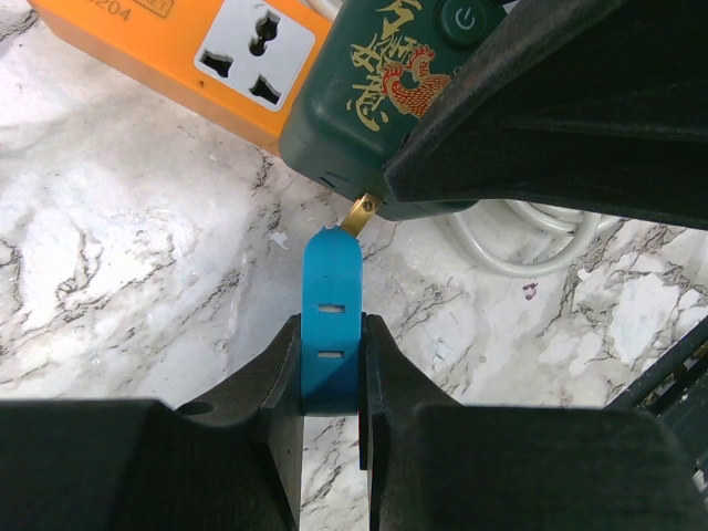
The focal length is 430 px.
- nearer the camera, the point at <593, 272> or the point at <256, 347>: the point at <256, 347>
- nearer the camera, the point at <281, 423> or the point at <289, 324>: the point at <281, 423>
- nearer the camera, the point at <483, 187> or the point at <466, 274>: the point at <483, 187>
